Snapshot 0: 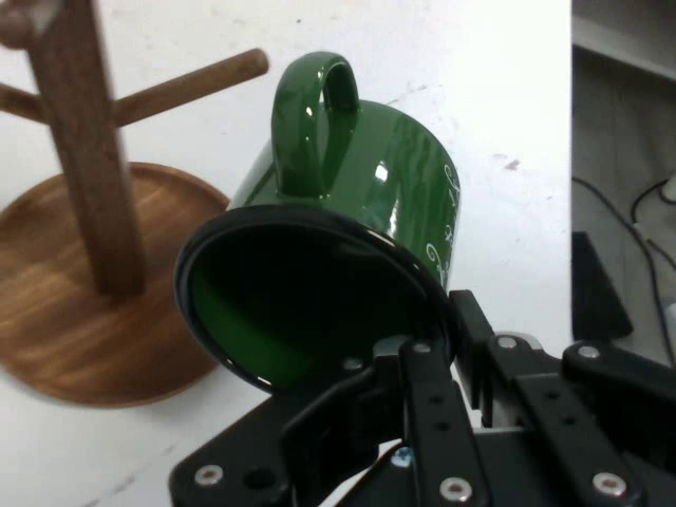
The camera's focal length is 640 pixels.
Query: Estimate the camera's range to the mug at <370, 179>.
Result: Roughly 179 millimetres.
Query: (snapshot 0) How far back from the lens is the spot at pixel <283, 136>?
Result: Roughly 157 millimetres.
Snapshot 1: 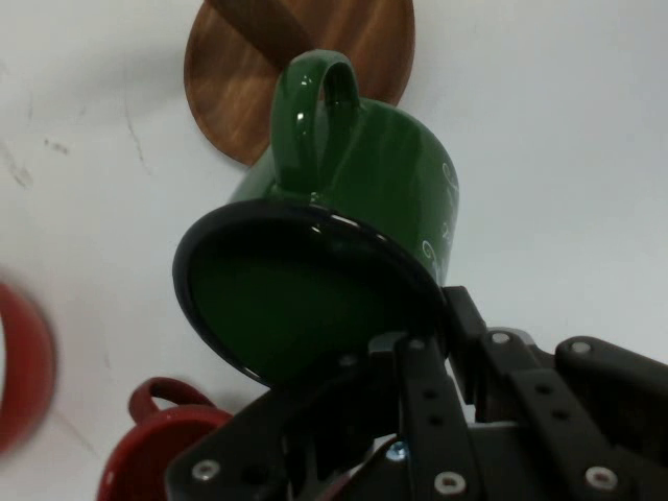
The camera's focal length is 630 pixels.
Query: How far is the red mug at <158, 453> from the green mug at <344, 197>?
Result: Roughly 190 millimetres.
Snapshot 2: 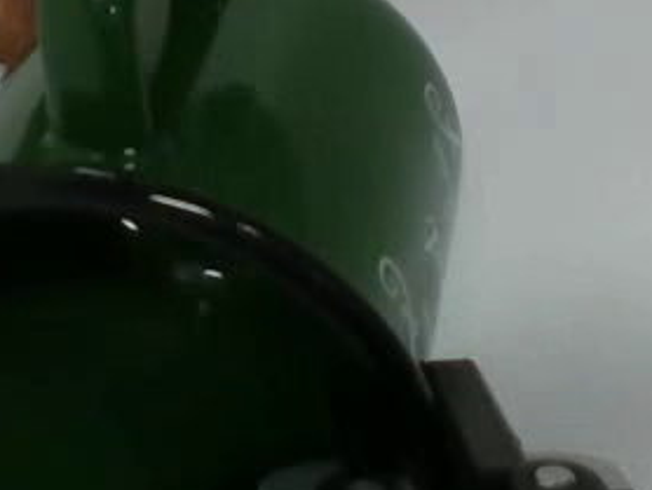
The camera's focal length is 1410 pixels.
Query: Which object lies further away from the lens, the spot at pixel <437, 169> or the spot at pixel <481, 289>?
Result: The spot at pixel <481, 289>.
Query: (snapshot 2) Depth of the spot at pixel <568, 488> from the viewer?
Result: Roughly 152 millimetres.
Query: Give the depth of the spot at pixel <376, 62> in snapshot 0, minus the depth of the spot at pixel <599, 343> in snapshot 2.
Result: 182 millimetres.
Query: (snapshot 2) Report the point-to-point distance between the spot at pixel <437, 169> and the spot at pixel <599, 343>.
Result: Roughly 102 millimetres.
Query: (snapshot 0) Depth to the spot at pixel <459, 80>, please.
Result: Roughly 494 millimetres.
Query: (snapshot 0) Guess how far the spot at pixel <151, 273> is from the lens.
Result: Roughly 344 millimetres.
